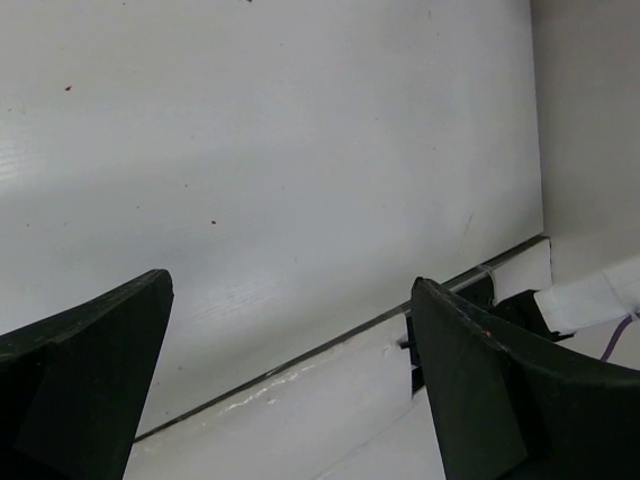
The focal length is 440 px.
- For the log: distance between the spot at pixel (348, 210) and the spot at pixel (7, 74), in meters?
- Roughly 0.349 meters in a straight line.
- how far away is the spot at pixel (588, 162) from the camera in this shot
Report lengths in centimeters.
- 73.9 centimeters, roughly.
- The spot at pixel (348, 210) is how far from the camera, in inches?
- 20.7 inches, roughly.
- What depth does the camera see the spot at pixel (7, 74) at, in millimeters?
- I'd estimate 313 millimeters.
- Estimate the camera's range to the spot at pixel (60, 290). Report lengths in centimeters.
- I'd estimate 34.7 centimeters.
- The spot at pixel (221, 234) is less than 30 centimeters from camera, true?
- no
